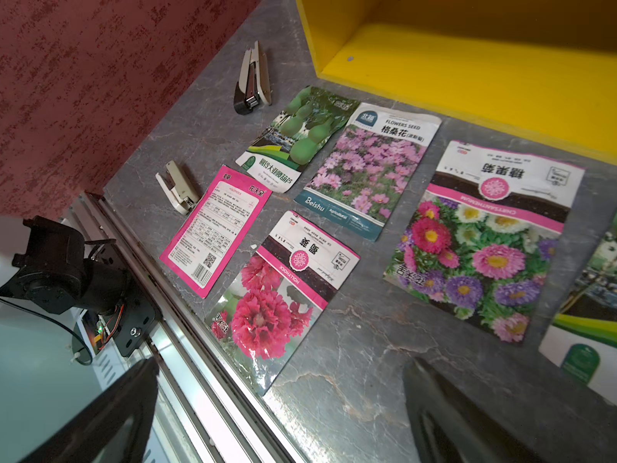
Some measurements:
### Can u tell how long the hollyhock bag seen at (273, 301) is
Roughly 0.176 m

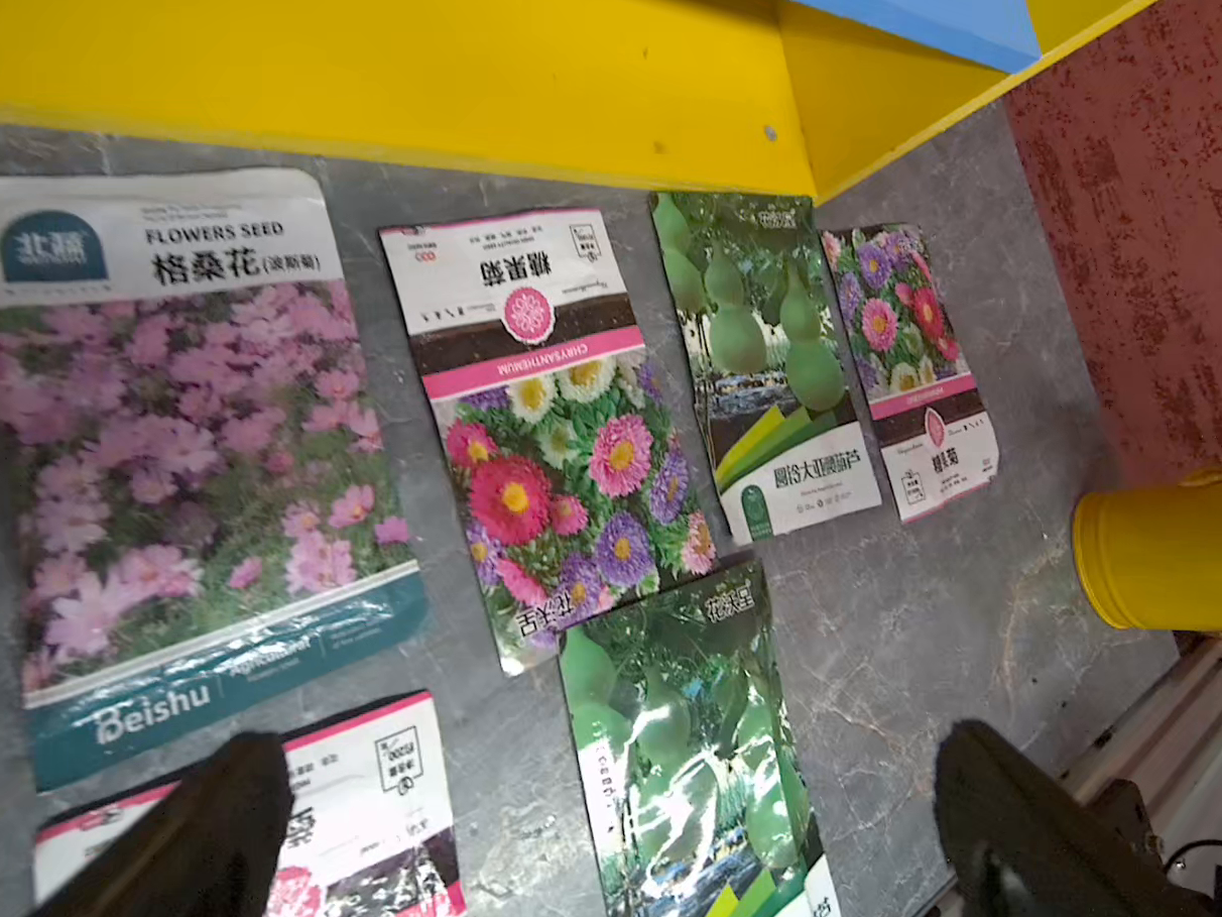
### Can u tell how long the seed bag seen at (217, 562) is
Roughly 0.168 m

